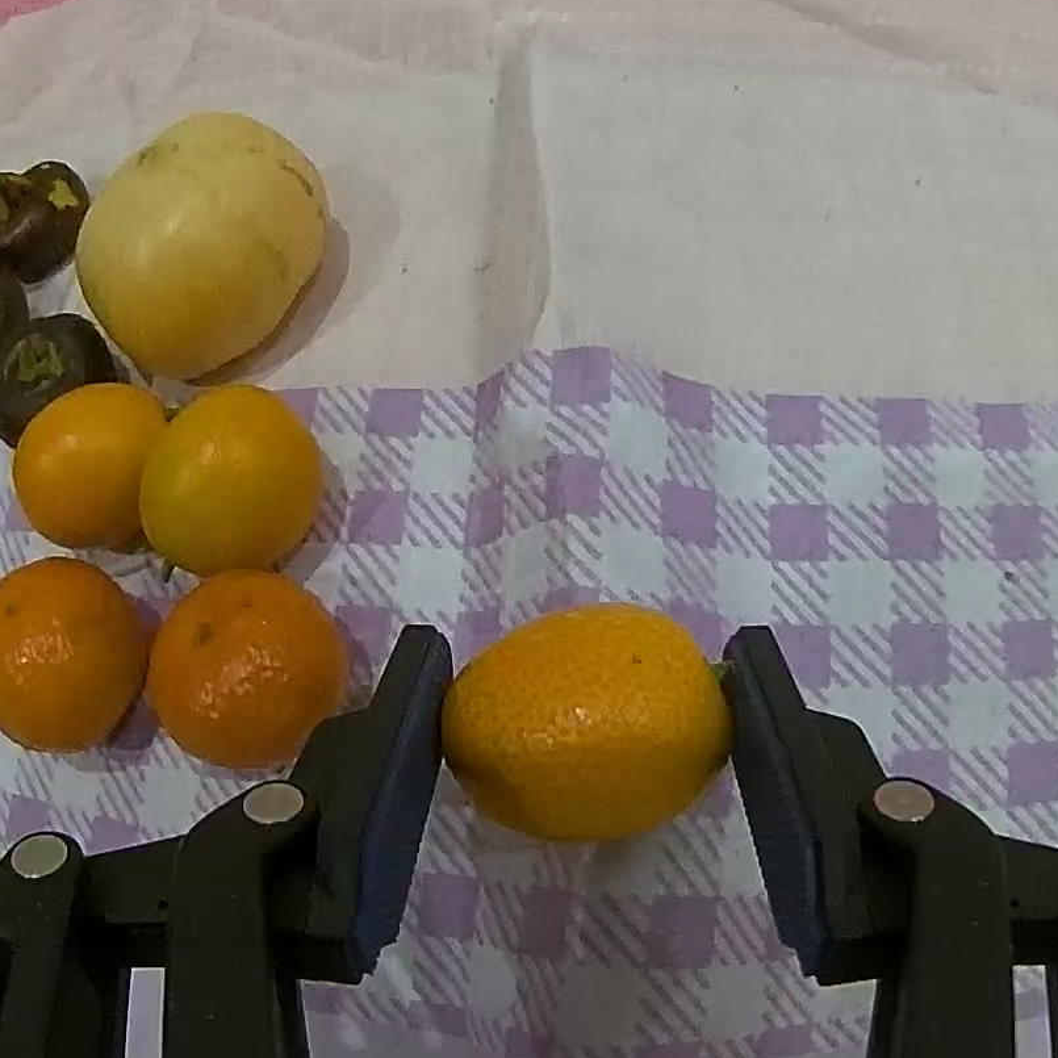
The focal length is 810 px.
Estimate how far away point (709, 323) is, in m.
0.181
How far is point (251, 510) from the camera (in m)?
0.140
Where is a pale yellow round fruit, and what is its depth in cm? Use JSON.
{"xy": [203, 241], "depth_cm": 15.4}
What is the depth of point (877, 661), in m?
0.145
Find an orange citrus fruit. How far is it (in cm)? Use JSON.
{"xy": [590, 720], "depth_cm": 9.5}
